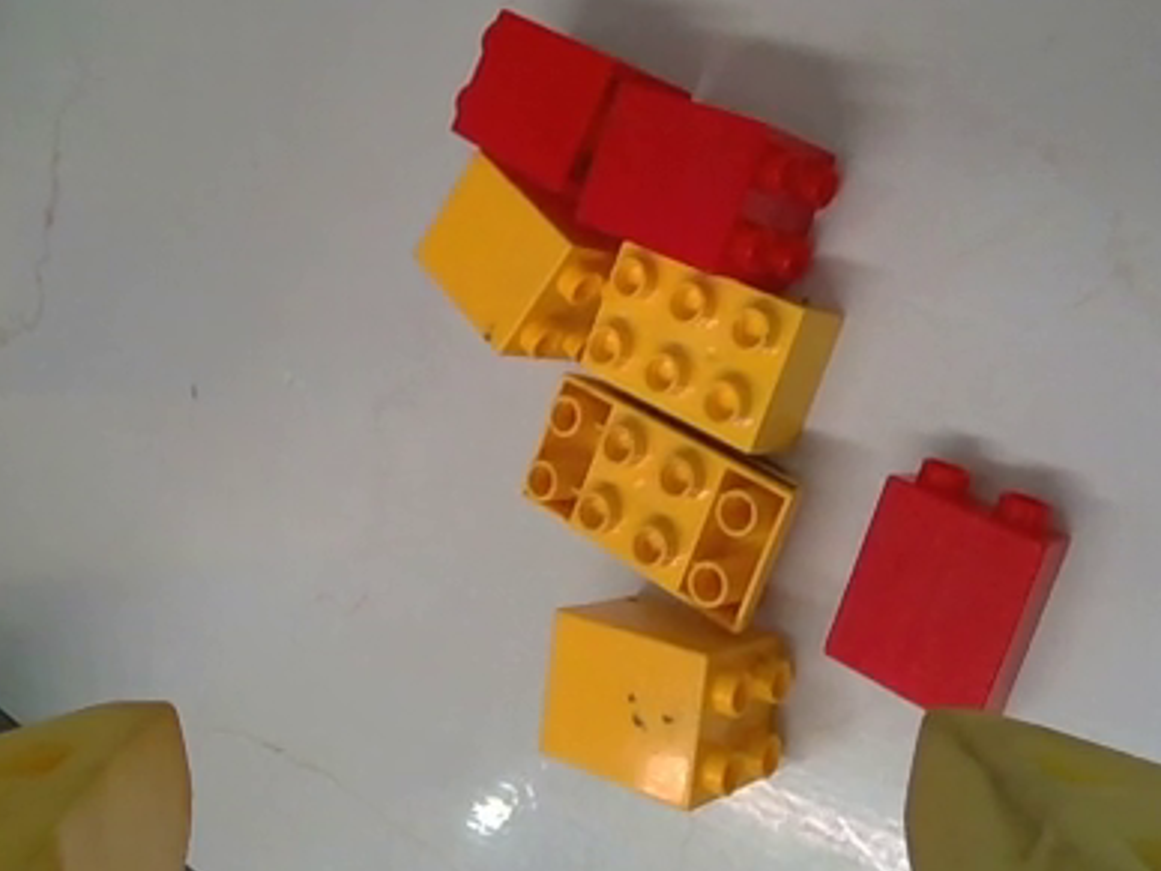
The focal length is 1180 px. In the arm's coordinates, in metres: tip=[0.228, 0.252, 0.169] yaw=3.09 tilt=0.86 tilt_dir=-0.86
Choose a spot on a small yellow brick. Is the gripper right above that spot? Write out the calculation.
Small yellow brick: at (713, 351)
Going straight down, the gripper lands at: (1078, 604)
Offset right in the image: about -0.065 m
Offset up in the image: about 0.049 m
Image right, in the arm's axes = (cos(yaw), sin(yaw)) = (cos(3.09), sin(3.09)) = (-0.999, 0.052)
Image up, in the arm's axes = (-sin(yaw), cos(yaw)) = (-0.052, -0.999)
Move = offset right * image right + offset up * image up = -0.065 * (-0.999, 0.052) + 0.049 * (-0.052, -0.999) = (0.062, -0.052) m
Goal = tip + move = (0.228, 0.252) + (0.062, -0.052) = (0.290, 0.200) m
Distance to move = sqrt(0.062^2 + (-0.052)^2) = 0.081 m
Lined up (within 0.02 m)? 0.081 >= 0.02, so no
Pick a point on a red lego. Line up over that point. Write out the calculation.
Red lego: at (947, 591)
Going straight down, the gripper lands at: (1078, 604)
Offset right in the image: about -0.018 m
Offset up in the image: about 0.002 m
Image right, in the arm's axes = (cos(yaw), sin(yaw)) = (cos(3.09), sin(3.09)) = (-0.999, 0.052)
Image up, in the arm's axes = (-sin(yaw), cos(yaw)) = (-0.052, -0.999)
Move = offset right * image right + offset up * image up = -0.018 * (-0.999, 0.052) + 0.002 * (-0.052, -0.999) = (0.018, -0.003) m
Goal = tip + move = (0.228, 0.252) + (0.018, -0.003) = (0.246, 0.249) m
Distance to move = sqrt(0.018^2 + (-0.003)^2) = 0.018 m
Already lined up (within 0.02 m)? 0.018 < 0.02, so yes
